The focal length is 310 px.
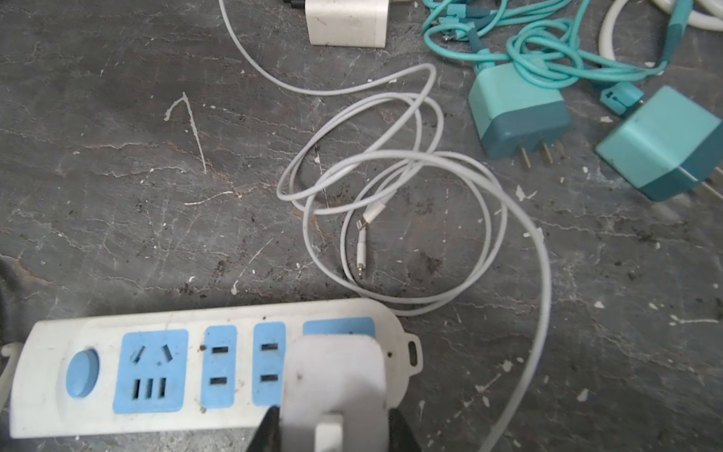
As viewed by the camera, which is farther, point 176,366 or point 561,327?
point 561,327

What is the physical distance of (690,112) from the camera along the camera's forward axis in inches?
7.26

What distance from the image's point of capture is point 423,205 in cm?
19.7

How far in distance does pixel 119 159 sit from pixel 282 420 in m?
0.220

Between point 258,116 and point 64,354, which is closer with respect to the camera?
point 64,354

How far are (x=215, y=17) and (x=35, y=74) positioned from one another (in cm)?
15.2

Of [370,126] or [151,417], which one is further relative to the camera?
[370,126]

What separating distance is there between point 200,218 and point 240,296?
57mm

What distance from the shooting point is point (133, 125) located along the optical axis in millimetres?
220

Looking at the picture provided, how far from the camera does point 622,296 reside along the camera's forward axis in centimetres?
17.9

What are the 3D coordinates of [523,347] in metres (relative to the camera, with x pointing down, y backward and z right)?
(0.061, -0.169, 0.084)

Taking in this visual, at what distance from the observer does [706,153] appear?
17.7 cm

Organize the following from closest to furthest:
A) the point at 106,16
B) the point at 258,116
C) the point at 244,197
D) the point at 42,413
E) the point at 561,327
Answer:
the point at 42,413
the point at 561,327
the point at 244,197
the point at 258,116
the point at 106,16

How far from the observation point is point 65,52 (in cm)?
24.6

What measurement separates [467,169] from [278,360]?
15.0cm

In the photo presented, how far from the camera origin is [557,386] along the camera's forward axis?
6.43 inches

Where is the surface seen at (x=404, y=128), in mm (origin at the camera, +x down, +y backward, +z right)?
(-60, -216, 28)

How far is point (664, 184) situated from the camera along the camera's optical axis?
0.604 ft

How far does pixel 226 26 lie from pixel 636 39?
0.297m

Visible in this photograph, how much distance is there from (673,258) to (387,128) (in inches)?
6.89

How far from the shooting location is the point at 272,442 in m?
0.074

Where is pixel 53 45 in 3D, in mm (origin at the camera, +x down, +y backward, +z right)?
(-142, -249, -257)

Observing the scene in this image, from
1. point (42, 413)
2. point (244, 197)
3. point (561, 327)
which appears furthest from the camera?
point (244, 197)
